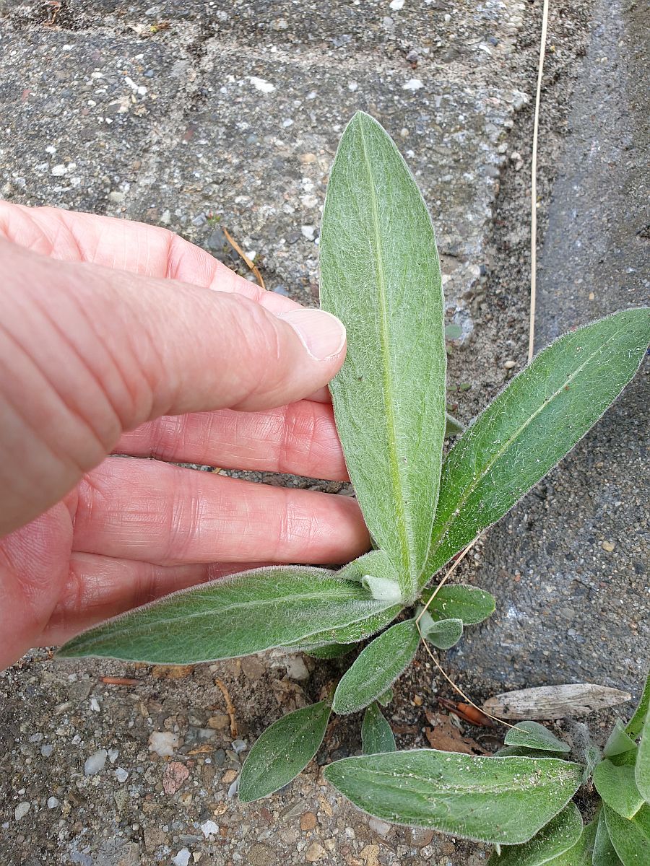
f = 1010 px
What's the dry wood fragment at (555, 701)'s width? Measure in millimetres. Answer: Looks like 6 mm.
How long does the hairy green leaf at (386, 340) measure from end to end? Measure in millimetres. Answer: Roughly 101 mm.
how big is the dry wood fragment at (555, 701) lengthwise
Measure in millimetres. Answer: close to 31 mm
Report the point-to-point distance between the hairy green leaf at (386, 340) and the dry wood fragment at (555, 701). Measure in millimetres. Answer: About 83 mm, straight-line.
